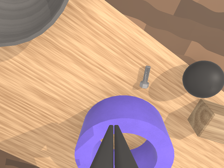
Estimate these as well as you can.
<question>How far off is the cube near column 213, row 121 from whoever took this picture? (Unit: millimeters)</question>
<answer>177 mm</answer>
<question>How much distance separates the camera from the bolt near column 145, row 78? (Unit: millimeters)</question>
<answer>189 mm</answer>
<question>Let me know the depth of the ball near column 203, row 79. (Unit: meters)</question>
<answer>0.16 m</answer>
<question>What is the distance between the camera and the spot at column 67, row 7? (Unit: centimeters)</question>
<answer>17 cm</answer>
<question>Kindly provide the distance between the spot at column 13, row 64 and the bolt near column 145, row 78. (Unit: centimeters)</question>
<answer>16 cm</answer>
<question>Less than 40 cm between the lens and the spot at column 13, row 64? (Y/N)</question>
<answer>Y</answer>
